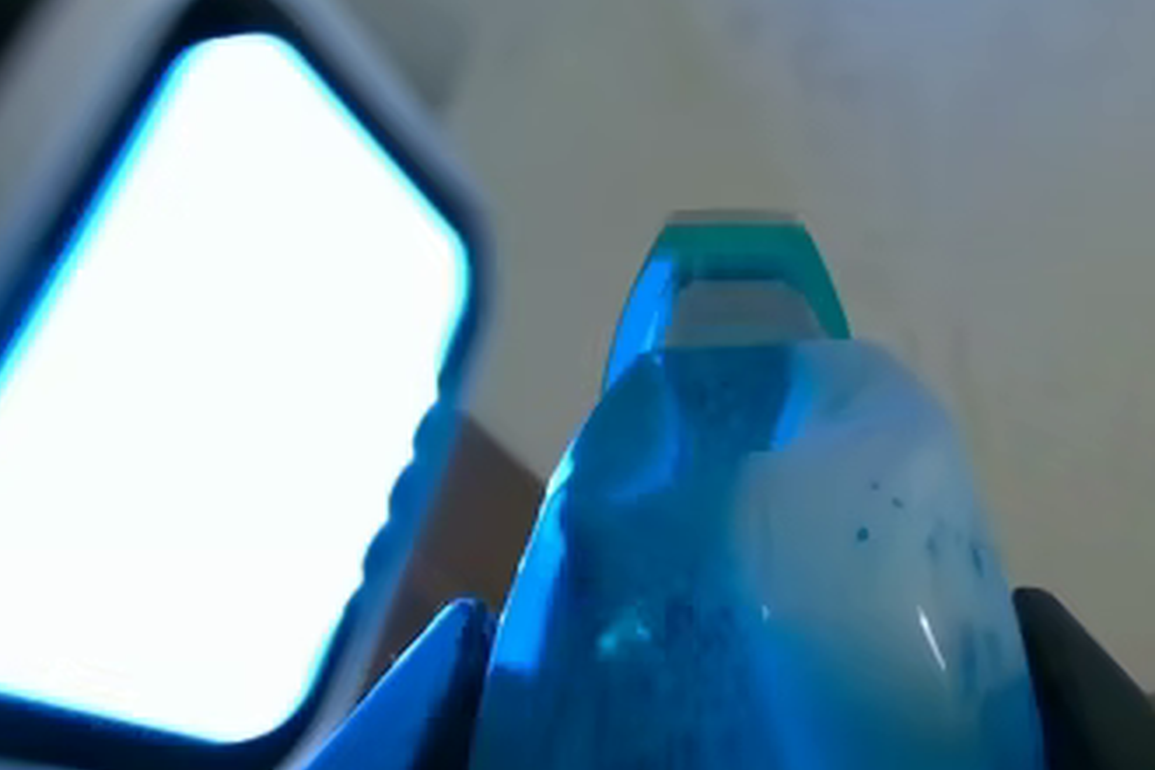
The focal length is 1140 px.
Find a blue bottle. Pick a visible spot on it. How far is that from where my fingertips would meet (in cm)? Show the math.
Where the fingertips would meet: pixel (735, 694), depth ≈ 9.5 cm
Blue bottle: pixel (761, 750), depth ≈ 6.4 cm
Forward = object depth - fingertip depth = 6.4 - 9.5 = -3.1 cm
Right of the fingertips ≈ 0.1 cm
Down from the fingertips ≈ -0.8 cm
Straight-line distance = √(forward² + right² + down²) = √((-3.1)² + 0.1² + (-0.8)²) = 3.2 cm
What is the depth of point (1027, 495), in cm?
44.6
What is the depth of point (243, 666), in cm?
12.8
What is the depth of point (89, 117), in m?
0.110
